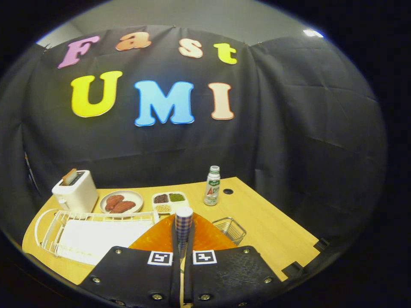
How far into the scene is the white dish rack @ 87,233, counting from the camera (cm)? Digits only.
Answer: 27.2
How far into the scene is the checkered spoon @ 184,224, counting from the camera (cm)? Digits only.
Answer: 9.6
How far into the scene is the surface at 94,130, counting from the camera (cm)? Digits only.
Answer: 57.4
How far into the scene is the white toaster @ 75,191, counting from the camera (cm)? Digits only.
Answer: 31.4
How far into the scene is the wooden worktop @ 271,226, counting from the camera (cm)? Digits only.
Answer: 43.4
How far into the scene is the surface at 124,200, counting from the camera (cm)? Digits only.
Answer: 52.9
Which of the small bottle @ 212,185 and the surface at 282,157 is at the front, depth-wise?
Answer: small bottle @ 212,185
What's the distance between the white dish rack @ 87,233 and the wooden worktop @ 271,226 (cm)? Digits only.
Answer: 68.6
